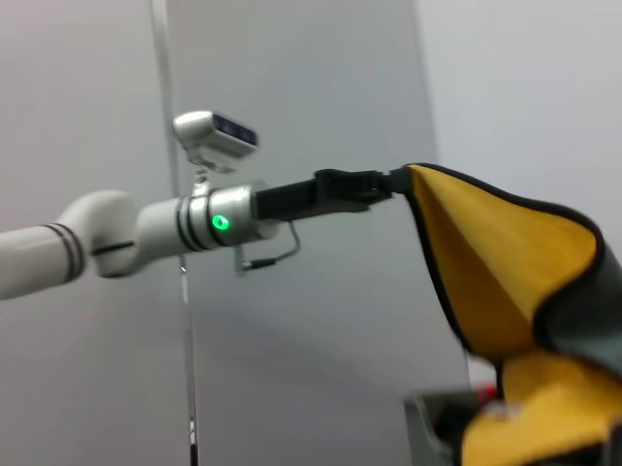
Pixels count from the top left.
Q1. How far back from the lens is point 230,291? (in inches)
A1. Point 230,291 sits about 28.4 in away.

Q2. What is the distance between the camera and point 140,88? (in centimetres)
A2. About 72.7 cm from the camera.

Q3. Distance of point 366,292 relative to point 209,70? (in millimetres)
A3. roughly 357 mm

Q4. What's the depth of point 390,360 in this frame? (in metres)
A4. Somewhere near 0.787 m.

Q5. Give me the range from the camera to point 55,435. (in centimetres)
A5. It's 62.2 cm away.

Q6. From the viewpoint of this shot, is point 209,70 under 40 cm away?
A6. no

